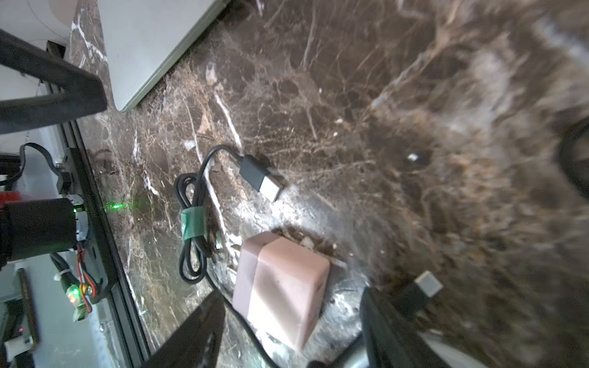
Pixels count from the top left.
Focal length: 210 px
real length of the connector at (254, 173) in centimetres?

Lengthwise, the connector at (254, 173) comes in at around 3.3 centimetres.

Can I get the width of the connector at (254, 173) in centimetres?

The width across the connector at (254, 173) works out to 1.5 centimetres.

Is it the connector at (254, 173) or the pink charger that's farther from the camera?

Of the connector at (254, 173) and the pink charger, the camera is farther from the connector.

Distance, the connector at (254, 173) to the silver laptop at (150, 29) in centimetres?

In the real scene, the connector at (254, 173) and the silver laptop at (150, 29) are separated by 15.9 centimetres, point to point.

